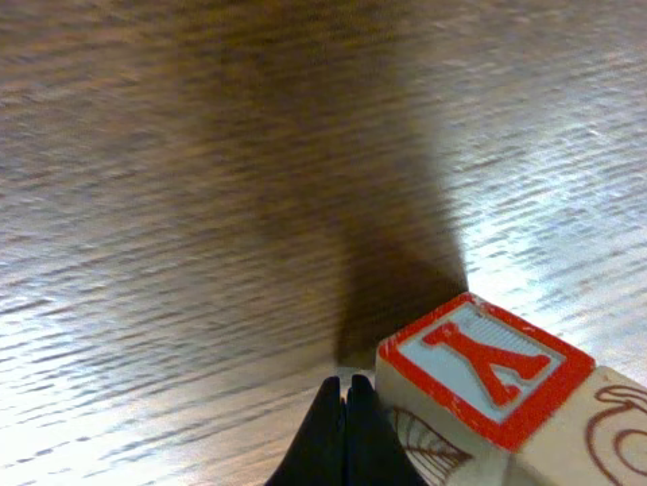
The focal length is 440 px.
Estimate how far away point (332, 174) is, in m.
0.078
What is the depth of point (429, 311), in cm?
10.0
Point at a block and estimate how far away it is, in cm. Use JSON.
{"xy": [477, 375], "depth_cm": 8.3}
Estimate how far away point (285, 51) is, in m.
0.066
